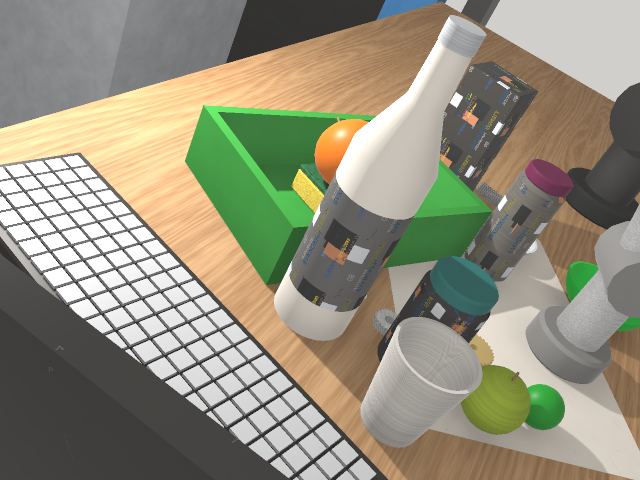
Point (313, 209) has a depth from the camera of 761 mm.
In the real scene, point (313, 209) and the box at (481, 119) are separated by 243 mm, point to point.
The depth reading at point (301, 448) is 489 mm.
